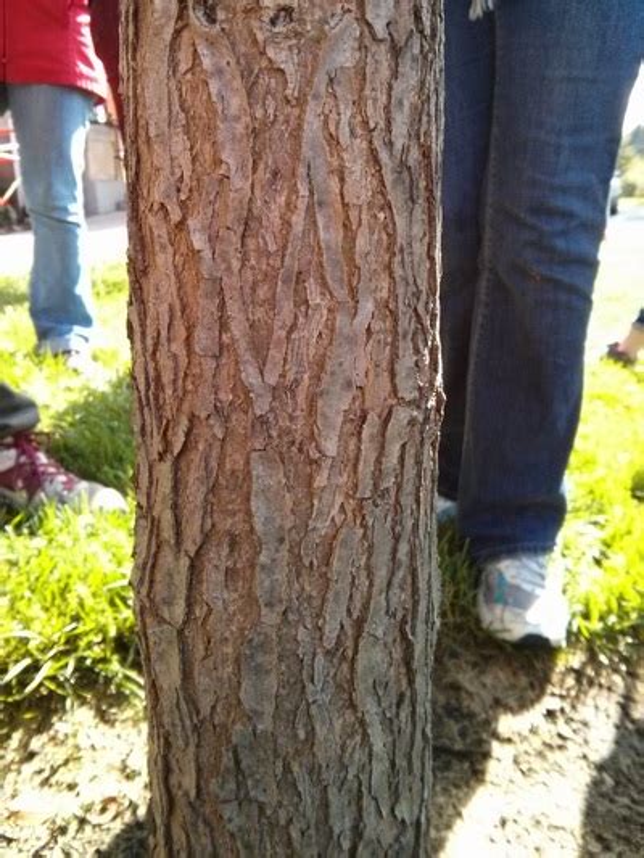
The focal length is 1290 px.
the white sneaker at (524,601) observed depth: 1.47 m
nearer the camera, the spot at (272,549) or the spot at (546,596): The spot at (272,549)
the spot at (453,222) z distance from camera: 1.51 m
